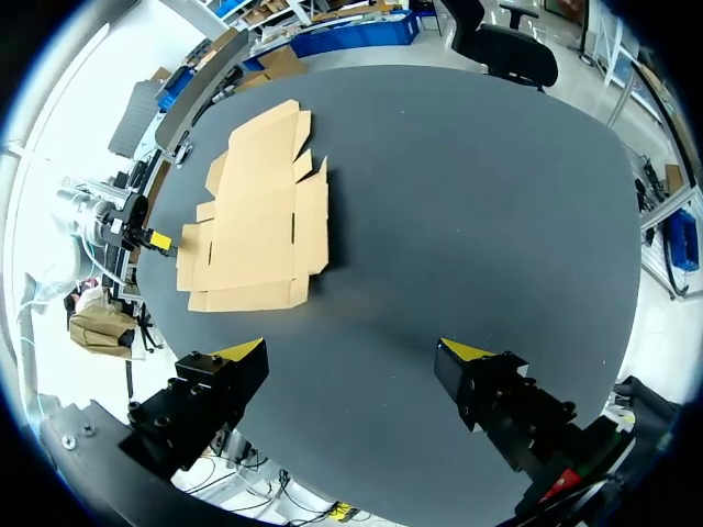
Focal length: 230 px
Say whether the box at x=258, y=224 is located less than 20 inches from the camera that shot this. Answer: yes
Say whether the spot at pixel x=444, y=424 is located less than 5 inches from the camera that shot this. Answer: no
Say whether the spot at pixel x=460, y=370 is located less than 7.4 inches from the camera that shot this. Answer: yes
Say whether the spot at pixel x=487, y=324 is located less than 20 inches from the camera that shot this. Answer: yes
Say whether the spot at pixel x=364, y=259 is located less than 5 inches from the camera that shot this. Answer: no
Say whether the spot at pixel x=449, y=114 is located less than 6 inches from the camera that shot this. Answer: no
